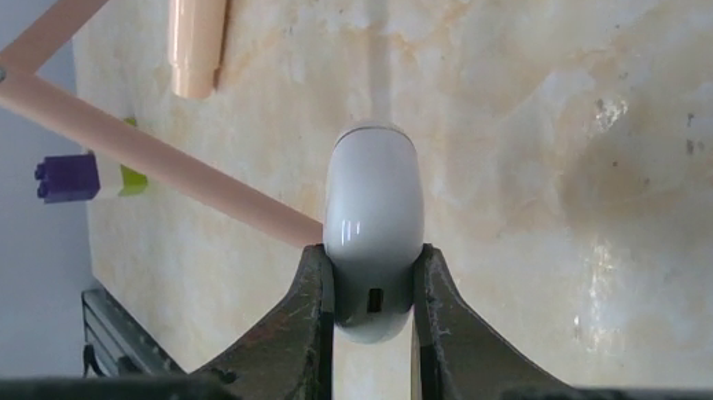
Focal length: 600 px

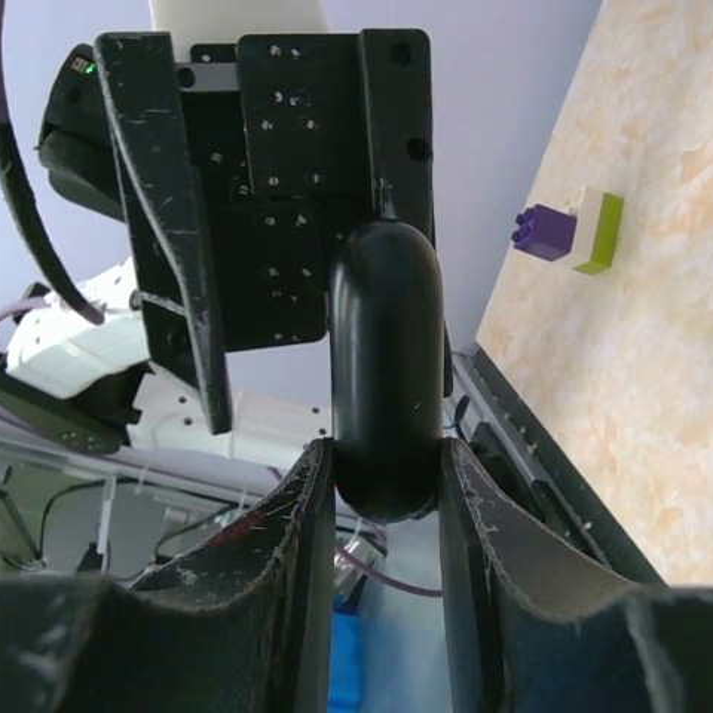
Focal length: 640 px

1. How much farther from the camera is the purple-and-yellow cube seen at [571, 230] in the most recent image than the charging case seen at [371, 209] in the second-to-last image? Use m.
0.410m
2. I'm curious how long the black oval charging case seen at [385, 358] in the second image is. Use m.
0.062m
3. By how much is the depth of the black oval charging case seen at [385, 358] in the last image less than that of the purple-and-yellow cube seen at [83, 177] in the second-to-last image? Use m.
0.371m
